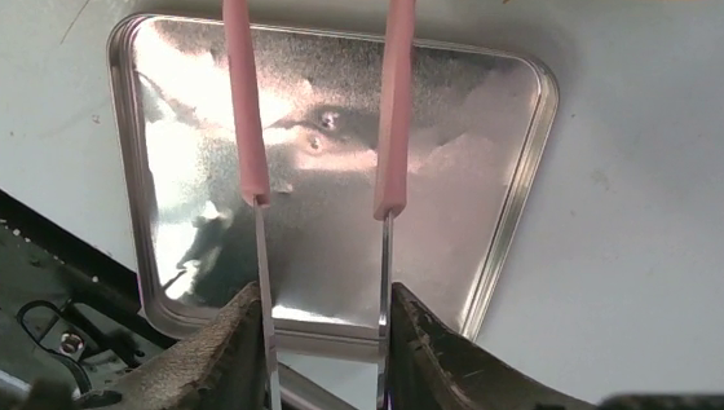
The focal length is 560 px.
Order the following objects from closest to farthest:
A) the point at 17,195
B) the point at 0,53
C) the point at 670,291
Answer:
the point at 0,53
the point at 17,195
the point at 670,291

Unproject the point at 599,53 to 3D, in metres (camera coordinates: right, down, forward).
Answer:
(0.095, -0.061, 0.233)

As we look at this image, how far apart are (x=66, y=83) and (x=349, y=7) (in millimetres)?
131

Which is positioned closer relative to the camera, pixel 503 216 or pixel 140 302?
pixel 503 216

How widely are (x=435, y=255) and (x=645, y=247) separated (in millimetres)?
105

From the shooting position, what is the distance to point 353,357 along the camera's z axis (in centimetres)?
32.4

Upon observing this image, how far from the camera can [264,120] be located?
0.248 meters

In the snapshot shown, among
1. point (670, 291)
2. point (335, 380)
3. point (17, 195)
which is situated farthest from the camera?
point (335, 380)

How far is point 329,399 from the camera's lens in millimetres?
360

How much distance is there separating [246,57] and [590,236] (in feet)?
0.697

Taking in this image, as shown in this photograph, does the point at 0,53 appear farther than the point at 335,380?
No

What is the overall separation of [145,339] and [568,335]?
0.812ft

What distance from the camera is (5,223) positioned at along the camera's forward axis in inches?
11.19

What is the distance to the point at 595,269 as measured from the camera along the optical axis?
29.5 cm

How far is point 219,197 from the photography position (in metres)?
0.271

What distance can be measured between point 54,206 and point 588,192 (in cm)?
26.7

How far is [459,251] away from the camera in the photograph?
0.287m

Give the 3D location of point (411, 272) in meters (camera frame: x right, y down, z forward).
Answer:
(0.026, 0.036, 0.296)

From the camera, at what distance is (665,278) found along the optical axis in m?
0.297

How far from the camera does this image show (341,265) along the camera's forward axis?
0.293 metres

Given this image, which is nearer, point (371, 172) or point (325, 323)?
point (371, 172)

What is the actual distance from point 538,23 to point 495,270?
0.124 m

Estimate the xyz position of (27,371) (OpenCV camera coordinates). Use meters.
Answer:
(-0.219, 0.109, 0.345)
